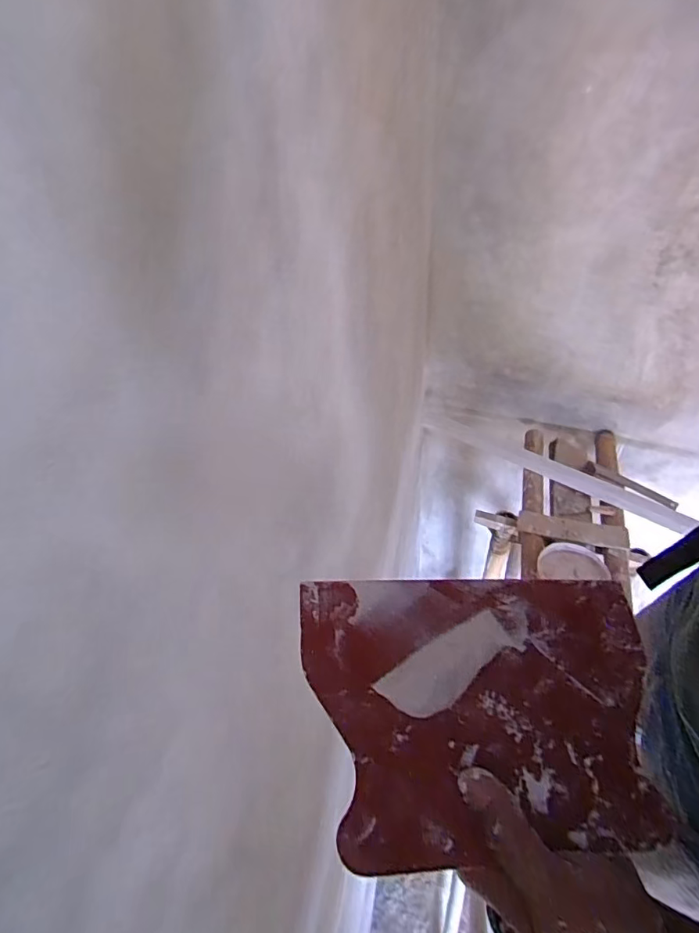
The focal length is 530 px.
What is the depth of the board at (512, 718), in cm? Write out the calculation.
Edges: (303, 672), (645, 672)
Real size ≈ 19.4 cm
Size in the image = 645 - 303 = 342 px
Depth = focal length · real size / size in the image = 530 · 19.4 / 342 = 30.1 cm
